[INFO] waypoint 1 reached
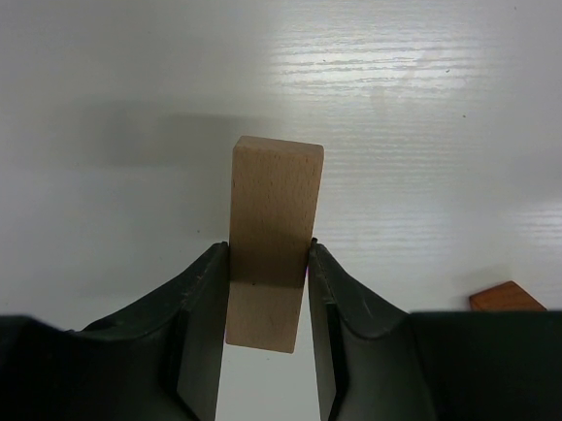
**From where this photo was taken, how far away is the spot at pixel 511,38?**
approx. 180 mm

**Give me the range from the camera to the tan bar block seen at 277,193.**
approx. 129 mm

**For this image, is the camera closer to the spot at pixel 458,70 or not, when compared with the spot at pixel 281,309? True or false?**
false

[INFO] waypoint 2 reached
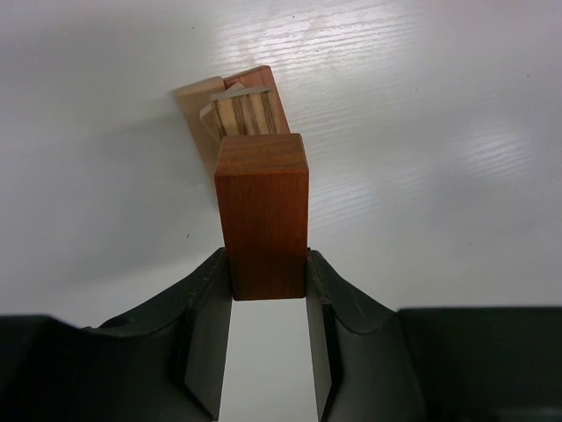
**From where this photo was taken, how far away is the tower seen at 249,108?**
approx. 158 mm

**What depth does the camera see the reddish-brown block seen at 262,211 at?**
approx. 120 mm

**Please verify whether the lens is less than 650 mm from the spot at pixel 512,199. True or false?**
true

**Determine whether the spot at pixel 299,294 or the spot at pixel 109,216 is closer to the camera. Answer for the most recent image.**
the spot at pixel 299,294

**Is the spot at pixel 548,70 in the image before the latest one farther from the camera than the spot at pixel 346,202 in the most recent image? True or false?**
false

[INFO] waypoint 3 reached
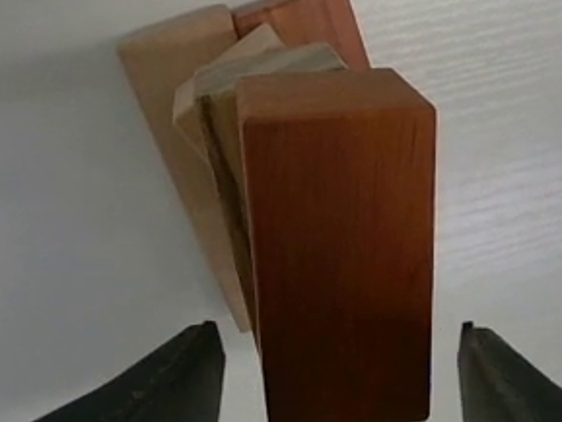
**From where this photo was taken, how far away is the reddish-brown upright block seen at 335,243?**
approx. 122 mm

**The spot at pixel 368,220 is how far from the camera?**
approx. 121 mm

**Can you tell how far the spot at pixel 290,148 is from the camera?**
approx. 116 mm

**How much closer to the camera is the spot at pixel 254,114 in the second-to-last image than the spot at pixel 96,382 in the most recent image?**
88 mm

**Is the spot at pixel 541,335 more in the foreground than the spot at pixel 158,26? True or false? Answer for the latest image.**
false

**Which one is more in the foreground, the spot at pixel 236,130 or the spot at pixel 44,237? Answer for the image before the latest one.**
the spot at pixel 236,130

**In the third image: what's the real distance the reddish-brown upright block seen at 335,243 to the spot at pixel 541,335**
approx. 163 mm

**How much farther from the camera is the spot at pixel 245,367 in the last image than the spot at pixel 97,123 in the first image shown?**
71 mm

